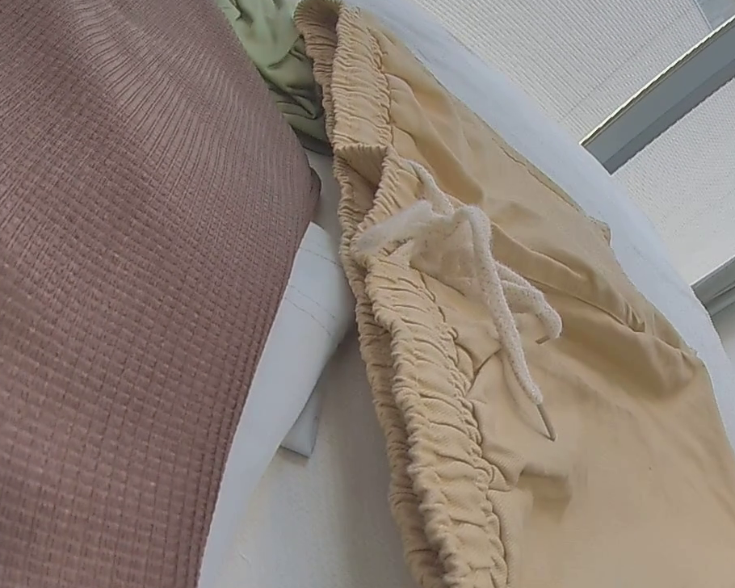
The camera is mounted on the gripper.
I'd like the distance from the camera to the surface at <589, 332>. It's 23 centimeters away.
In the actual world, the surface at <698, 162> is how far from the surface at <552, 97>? Somewhere around 66 centimeters.
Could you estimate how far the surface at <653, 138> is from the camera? 125 centimeters or so.
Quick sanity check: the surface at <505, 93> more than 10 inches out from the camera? yep
